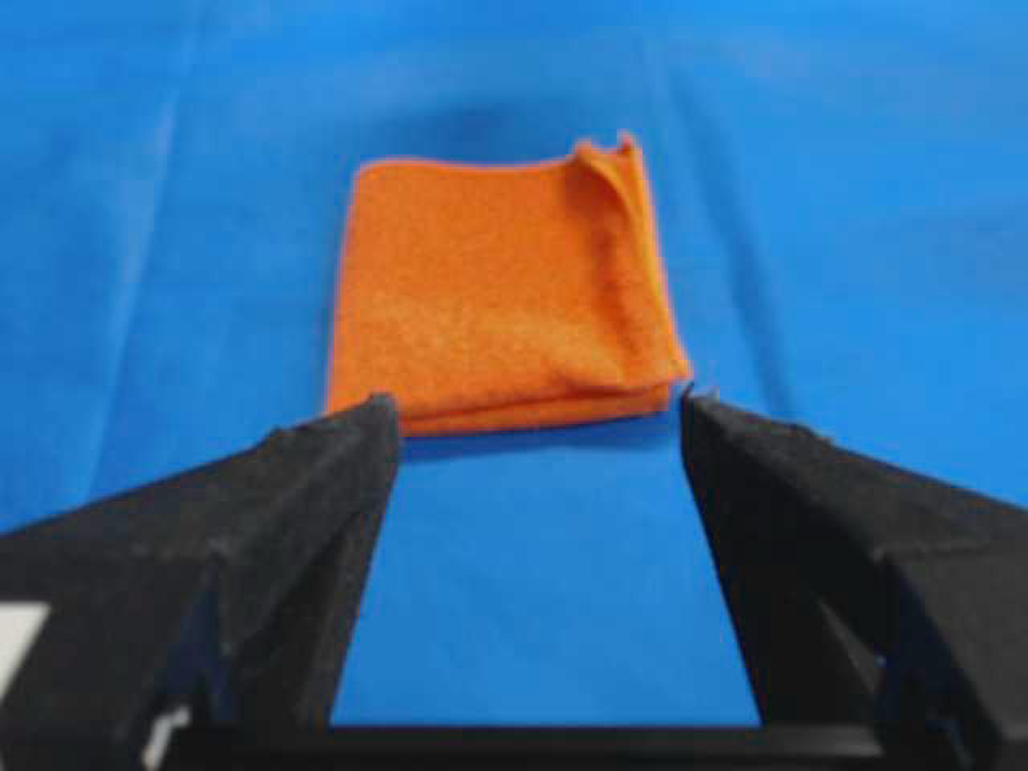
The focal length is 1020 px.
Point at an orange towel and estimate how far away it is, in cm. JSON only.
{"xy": [501, 301], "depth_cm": 43.9}
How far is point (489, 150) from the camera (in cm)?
51.3
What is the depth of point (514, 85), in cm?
54.3
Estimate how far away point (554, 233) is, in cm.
46.1
